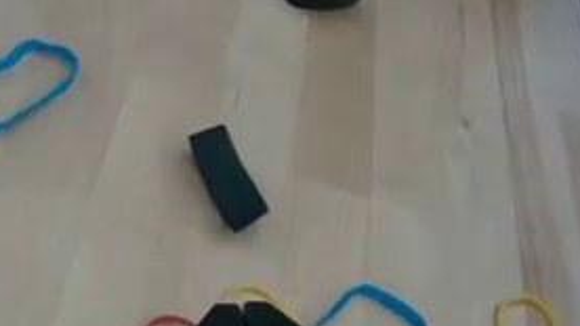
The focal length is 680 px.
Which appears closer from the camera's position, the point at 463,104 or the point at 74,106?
the point at 74,106

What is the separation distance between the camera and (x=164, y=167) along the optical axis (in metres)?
0.328

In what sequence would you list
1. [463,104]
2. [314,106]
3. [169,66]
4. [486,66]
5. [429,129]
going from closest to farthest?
1. [169,66]
2. [314,106]
3. [429,129]
4. [463,104]
5. [486,66]

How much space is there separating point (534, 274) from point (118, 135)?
0.242m

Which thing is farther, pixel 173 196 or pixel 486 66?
pixel 486 66

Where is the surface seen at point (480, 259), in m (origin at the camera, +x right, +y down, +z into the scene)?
(0.100, 0.053, 0.392)

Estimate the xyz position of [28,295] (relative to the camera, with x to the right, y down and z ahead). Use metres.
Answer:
(-0.106, 0.053, 0.260)

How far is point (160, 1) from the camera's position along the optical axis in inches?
15.54

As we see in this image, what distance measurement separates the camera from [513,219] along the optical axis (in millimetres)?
424

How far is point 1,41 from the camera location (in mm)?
326

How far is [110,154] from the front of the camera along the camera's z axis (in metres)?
0.317

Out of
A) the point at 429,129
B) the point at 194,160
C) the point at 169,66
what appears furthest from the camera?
the point at 429,129

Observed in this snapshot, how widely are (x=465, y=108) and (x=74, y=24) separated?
0.252 meters

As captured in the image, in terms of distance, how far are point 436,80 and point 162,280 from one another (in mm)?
251

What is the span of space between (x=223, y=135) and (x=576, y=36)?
1.185 feet

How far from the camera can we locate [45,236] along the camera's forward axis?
0.910 ft

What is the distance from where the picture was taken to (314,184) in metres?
0.367

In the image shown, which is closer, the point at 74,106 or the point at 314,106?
the point at 74,106

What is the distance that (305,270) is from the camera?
0.333 m

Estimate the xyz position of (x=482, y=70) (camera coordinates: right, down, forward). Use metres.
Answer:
(0.125, -0.061, 0.498)

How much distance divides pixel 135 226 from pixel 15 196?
0.055 m

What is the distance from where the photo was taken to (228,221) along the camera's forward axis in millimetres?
317

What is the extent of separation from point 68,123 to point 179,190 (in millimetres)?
63
